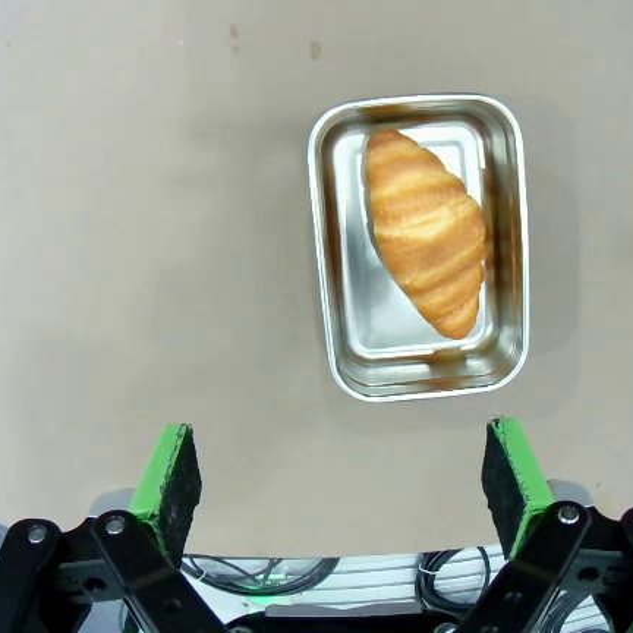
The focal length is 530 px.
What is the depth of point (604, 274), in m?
0.362
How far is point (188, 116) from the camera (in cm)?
35.2
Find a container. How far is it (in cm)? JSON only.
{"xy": [387, 355], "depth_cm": 38.5}
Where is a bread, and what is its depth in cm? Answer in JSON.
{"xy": [430, 230], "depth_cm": 31.4}
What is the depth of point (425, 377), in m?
0.371
